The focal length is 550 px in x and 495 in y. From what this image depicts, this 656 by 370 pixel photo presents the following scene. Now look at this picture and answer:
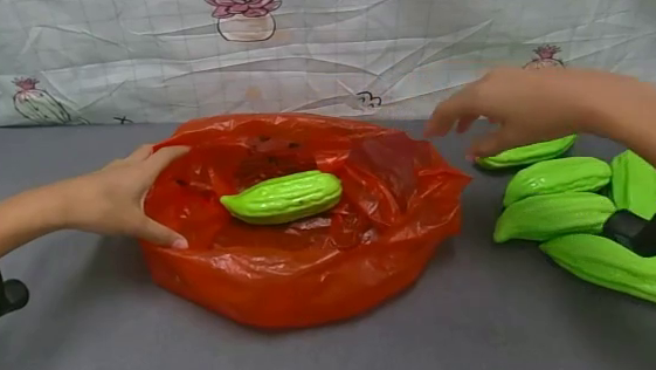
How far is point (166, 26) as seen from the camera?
0.599 metres

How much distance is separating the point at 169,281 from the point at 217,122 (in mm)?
175

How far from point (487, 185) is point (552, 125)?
233 millimetres

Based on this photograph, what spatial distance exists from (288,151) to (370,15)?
0.196 m

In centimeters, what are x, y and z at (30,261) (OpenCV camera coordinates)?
(-31.6, 8.9, 57.3)

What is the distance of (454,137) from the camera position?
0.536 meters

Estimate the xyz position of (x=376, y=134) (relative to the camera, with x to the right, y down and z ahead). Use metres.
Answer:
(0.052, -0.060, 0.592)

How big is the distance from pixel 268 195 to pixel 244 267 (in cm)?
11.7

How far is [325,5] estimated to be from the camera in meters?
0.597

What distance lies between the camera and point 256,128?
55.8 cm

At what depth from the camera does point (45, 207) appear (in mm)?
395

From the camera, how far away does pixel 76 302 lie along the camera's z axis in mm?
543

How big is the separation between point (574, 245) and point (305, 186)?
0.266 m

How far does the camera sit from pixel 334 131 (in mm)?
587

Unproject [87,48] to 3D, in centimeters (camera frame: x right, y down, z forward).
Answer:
(-28.2, -17.5, 61.2)

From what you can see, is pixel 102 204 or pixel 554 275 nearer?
pixel 102 204

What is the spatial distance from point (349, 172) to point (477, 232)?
0.495ft

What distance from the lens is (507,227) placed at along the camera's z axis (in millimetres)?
571

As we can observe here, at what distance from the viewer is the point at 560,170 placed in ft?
1.992
